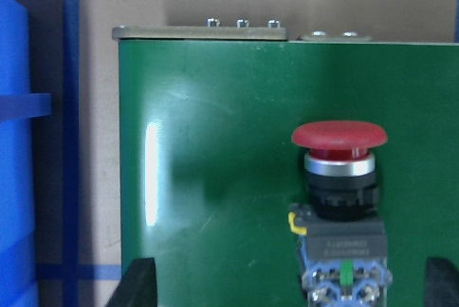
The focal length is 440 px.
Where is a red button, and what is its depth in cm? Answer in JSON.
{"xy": [330, 140], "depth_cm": 19.5}
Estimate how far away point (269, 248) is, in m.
0.211
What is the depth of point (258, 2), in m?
0.269
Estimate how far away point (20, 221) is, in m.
0.256
